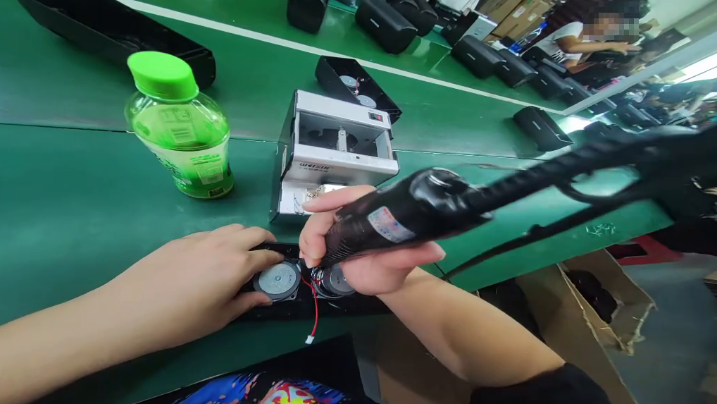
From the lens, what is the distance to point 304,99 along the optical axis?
0.773 ft

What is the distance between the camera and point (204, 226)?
0.264 meters

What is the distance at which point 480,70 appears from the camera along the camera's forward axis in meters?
1.298

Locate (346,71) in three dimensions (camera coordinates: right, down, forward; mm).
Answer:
(-28, -388, 476)

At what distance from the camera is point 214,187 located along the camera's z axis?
25.0 centimetres

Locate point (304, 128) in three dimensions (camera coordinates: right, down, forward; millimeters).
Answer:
(-68, -122, 265)

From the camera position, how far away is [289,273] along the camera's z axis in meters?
0.244

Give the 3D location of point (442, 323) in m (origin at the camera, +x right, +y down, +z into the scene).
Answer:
(0.077, 0.150, 0.219)

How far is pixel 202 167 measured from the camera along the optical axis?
19.4 centimetres

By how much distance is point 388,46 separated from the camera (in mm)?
694

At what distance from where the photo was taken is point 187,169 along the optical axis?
0.190 meters

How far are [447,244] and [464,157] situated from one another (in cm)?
64.0

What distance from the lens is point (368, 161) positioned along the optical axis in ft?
0.792
